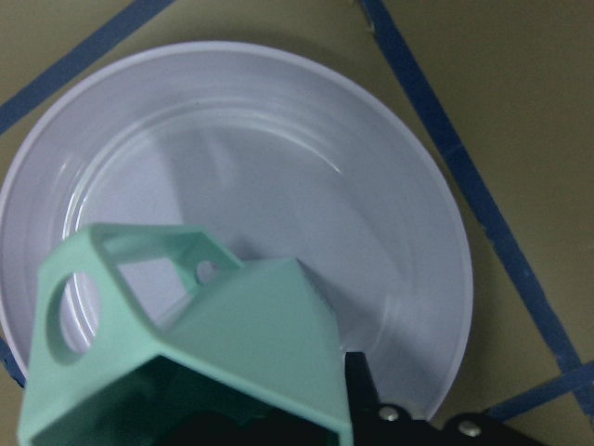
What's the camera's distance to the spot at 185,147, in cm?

approximately 18.5 centimeters

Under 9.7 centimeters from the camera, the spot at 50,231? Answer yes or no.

no

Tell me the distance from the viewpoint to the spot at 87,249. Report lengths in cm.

approximately 10.9 centimeters

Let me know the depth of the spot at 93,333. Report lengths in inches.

approximately 8.0 inches

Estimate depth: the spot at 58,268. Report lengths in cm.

approximately 11.3 centimeters

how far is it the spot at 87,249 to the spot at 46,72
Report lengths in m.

approximately 0.123 meters

